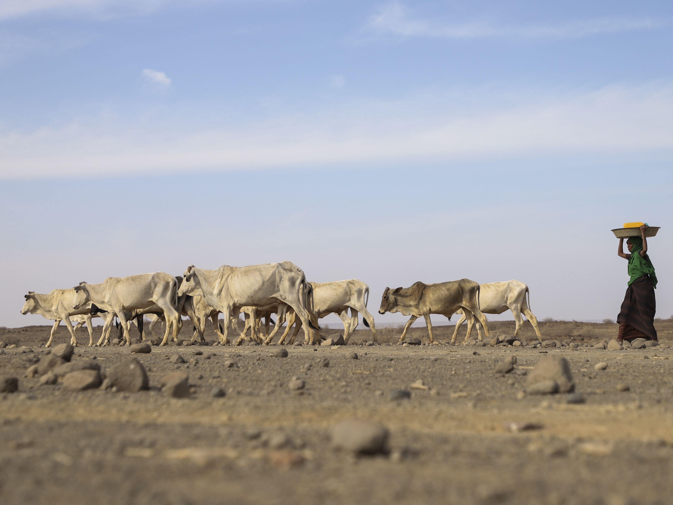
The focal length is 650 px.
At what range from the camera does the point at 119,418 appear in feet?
17.3

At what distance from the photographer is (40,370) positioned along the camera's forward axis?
8290mm

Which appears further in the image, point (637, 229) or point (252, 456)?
point (637, 229)

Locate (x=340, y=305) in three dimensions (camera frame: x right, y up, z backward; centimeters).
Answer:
(13, -196, -2408)

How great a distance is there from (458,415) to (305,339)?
48.7 feet

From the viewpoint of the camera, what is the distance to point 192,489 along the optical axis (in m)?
3.15

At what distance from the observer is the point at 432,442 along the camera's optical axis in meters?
4.30

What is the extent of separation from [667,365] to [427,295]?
560 inches

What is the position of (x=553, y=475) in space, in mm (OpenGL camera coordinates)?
(1139, -1169, -3406)

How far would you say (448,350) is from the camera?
14900 millimetres

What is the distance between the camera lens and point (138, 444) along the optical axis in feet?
13.6

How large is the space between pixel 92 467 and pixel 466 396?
4193mm

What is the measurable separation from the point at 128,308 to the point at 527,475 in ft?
67.8

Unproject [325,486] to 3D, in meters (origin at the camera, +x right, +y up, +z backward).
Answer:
(-0.05, -1.15, -3.20)

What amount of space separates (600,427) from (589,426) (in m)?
0.09

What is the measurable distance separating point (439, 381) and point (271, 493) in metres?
5.36

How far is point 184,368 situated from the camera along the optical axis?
9511mm

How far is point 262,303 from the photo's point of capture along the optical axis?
20911mm

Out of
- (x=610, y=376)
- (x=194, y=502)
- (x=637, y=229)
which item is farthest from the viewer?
(x=637, y=229)

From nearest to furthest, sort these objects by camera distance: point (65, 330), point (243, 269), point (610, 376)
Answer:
point (610, 376)
point (243, 269)
point (65, 330)

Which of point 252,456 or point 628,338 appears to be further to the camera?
point 628,338

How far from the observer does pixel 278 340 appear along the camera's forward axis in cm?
3165

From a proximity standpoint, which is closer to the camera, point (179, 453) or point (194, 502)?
point (194, 502)
